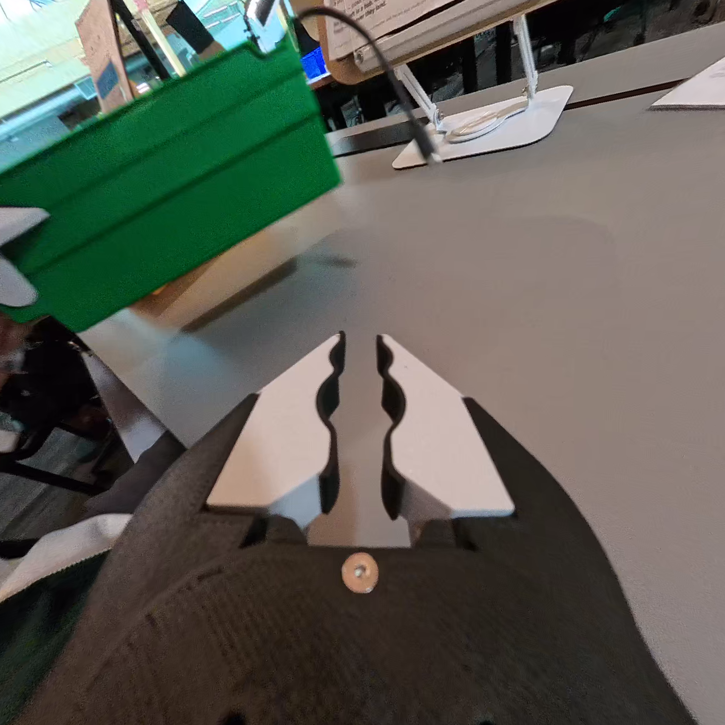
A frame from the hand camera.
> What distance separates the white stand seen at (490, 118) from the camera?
43.9cm
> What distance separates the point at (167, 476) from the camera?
7.0cm
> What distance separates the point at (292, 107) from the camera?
22.8cm
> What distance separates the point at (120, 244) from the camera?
23.4cm
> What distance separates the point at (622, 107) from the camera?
34.7cm
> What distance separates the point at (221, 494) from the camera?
6.6cm
